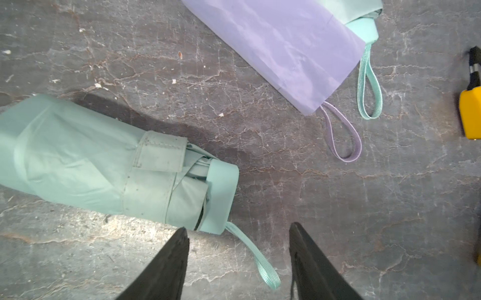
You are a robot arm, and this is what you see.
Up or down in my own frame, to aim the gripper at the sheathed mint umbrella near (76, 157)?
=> Up.
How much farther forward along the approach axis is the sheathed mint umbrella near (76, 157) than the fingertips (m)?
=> Around 0.026 m.
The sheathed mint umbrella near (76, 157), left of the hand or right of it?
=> Left.
